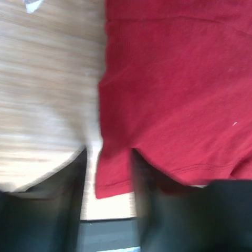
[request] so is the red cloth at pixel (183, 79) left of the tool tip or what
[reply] no
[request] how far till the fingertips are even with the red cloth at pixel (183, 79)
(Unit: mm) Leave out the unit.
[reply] 19
